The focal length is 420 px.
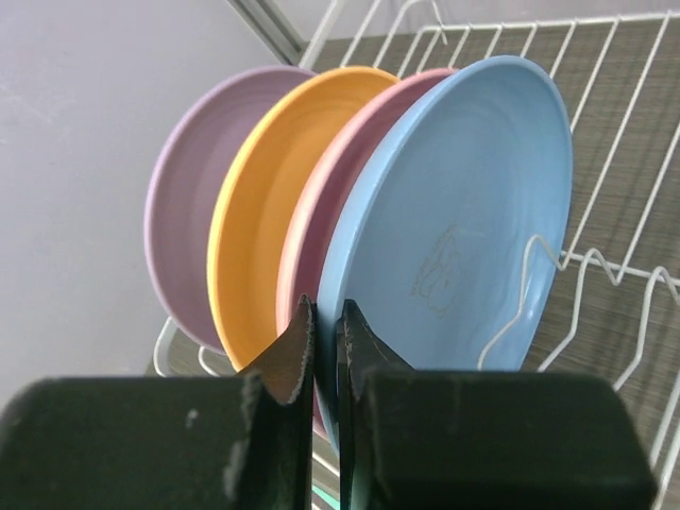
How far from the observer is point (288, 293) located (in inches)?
5.99

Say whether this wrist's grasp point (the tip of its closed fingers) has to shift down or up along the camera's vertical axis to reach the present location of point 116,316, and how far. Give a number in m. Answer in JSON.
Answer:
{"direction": "down", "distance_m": 0.046}

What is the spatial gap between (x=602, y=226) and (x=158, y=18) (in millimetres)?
444

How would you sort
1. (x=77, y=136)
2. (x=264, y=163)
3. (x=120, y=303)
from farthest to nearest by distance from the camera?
(x=120, y=303) → (x=77, y=136) → (x=264, y=163)

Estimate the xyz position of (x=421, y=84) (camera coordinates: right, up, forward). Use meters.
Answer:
(0.033, 0.071, 0.170)

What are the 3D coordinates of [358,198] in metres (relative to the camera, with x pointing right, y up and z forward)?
(0.005, 0.018, 0.124)

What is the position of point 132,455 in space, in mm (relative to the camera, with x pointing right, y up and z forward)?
(-16, -15, 31)

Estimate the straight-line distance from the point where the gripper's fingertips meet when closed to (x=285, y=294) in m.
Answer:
0.018

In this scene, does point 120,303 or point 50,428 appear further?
point 120,303

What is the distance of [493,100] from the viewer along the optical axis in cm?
16.4

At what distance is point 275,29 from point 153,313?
375 millimetres

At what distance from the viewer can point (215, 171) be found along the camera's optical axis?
244mm

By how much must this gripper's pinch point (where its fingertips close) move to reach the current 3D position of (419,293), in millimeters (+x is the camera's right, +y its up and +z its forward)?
(37, 3, 30)

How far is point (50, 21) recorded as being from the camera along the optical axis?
1.157 ft

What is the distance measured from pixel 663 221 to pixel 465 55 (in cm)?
22.2

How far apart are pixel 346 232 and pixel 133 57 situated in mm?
399

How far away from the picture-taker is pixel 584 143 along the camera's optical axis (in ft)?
1.002

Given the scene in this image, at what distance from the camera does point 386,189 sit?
0.488 feet

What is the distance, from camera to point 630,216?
0.899 feet

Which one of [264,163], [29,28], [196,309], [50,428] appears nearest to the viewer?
[50,428]

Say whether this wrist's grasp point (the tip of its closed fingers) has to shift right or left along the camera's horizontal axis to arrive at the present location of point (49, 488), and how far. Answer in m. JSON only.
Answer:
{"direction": "left", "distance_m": 0.017}

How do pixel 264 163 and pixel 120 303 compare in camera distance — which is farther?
pixel 120 303

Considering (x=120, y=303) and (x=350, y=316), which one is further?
(x=120, y=303)

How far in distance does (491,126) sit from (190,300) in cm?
18.5

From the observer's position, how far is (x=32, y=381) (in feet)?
1.340

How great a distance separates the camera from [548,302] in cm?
28.4

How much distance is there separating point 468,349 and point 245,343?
0.111m
